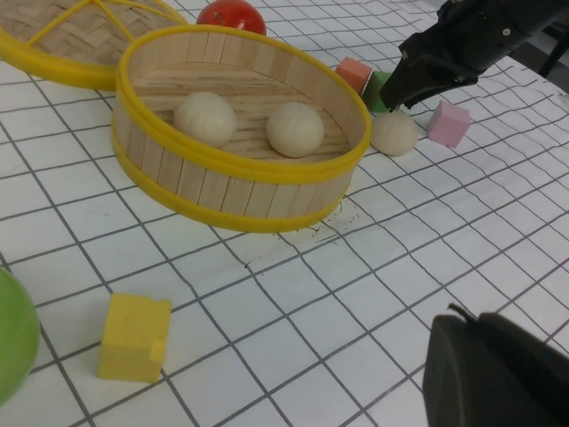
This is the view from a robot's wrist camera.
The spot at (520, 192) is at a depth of 60.9 centimetres.
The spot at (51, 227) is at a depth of 36.7 centimetres.
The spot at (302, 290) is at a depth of 39.4 centimetres.
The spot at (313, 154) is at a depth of 48.5 centimetres.
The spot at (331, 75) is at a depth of 53.0 centimetres.
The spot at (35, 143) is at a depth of 42.4 centimetres.
